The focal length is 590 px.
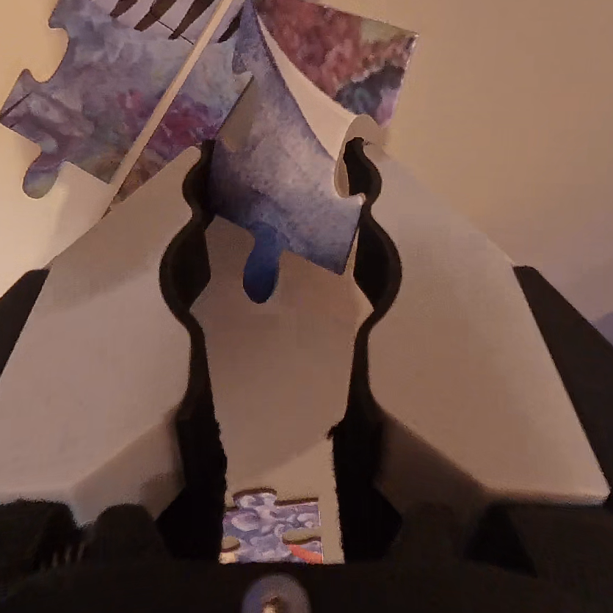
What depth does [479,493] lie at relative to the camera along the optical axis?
6.8 cm

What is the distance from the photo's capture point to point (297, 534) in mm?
246

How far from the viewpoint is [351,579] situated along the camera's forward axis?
5.7 cm

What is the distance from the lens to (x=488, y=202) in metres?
0.18

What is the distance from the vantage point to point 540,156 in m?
0.17

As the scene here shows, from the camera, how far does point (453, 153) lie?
17.1cm

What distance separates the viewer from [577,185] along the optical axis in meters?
0.18

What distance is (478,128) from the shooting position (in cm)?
16.8

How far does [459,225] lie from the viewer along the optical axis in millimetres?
103
